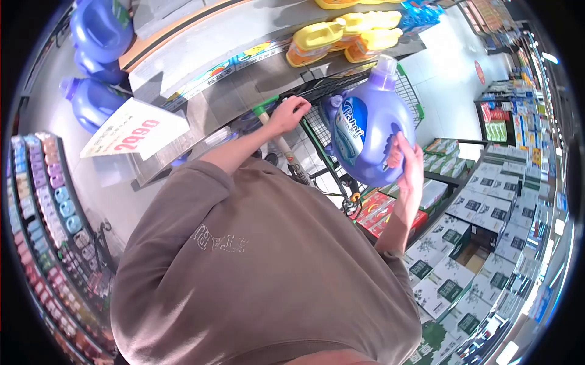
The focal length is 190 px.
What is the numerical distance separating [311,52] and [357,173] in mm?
378

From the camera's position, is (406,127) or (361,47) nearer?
(406,127)

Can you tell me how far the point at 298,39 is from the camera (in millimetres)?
405

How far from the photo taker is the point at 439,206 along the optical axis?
102.4cm

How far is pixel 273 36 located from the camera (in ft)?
1.314

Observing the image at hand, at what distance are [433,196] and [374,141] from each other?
1.052 metres

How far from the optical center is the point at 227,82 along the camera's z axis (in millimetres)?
538

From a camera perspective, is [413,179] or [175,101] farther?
[175,101]

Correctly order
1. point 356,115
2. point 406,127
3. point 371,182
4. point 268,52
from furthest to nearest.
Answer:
point 268,52, point 371,182, point 356,115, point 406,127

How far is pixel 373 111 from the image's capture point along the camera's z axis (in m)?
0.324

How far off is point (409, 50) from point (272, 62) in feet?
2.433

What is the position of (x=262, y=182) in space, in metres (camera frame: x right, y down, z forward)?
(-0.069, 0.004, 0.411)

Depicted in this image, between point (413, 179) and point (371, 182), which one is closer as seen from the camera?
point (413, 179)

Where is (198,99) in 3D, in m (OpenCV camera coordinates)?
(-0.321, -0.271, 0.528)

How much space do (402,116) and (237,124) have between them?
801 millimetres

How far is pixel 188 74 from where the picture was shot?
1.135 feet

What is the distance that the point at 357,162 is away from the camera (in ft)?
1.379

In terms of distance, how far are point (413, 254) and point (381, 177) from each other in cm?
71.0

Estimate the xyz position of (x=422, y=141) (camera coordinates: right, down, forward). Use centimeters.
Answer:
(133.5, -41.0, 160.2)

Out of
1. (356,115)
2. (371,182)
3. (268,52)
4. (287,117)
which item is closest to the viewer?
(356,115)

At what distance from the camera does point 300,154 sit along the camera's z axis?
1.496 metres

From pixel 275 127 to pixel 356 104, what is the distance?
7.90 inches

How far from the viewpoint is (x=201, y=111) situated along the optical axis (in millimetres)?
538
